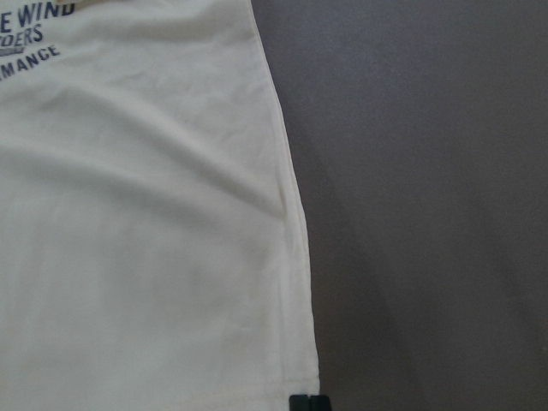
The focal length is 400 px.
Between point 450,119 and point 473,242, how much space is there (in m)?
0.068

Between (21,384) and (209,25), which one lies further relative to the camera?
(209,25)

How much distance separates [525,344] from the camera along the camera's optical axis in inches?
7.25

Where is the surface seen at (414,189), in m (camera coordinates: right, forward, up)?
(0.073, 0.208, 0.008)

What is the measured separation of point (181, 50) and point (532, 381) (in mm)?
256

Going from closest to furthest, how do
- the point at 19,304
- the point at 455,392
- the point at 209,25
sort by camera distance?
1. the point at 455,392
2. the point at 19,304
3. the point at 209,25

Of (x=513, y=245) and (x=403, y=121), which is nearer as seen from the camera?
(x=513, y=245)

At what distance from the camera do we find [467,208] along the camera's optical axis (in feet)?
0.664

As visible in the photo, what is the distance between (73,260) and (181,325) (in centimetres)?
7.0

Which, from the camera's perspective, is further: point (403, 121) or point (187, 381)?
point (403, 121)

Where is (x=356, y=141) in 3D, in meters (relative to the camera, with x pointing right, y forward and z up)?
(0.045, 0.218, 0.034)

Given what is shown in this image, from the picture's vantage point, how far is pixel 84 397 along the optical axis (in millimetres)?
197

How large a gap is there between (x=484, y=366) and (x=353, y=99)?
0.494 ft

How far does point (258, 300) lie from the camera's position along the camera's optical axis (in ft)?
0.657

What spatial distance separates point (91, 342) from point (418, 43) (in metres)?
0.243

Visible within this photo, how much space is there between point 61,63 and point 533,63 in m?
0.279

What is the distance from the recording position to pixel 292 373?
7.26 inches

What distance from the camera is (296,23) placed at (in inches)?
9.46

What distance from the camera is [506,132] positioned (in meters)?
0.210

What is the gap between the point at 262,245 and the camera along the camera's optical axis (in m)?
0.208

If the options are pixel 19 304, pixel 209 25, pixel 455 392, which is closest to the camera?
pixel 455 392

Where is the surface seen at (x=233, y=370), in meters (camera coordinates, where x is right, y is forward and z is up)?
(-0.020, 0.193, -0.081)

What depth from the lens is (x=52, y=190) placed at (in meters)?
0.225
